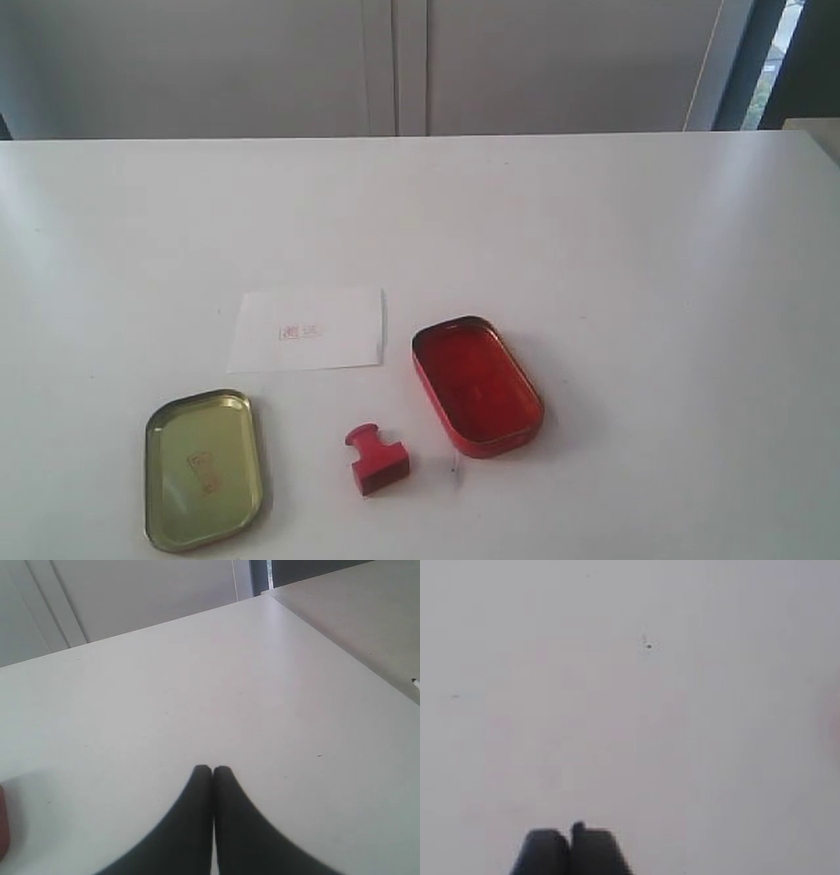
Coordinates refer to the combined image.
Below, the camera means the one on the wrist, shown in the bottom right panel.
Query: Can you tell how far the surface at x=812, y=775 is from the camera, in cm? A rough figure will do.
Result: About 29 cm
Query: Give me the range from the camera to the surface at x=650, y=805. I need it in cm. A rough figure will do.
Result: About 28 cm
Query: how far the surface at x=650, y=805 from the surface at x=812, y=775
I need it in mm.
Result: About 60 mm
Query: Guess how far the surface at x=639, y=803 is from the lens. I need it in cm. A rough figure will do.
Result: About 28 cm
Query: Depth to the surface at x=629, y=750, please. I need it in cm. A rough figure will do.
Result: About 30 cm
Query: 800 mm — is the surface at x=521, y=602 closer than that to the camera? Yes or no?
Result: Yes
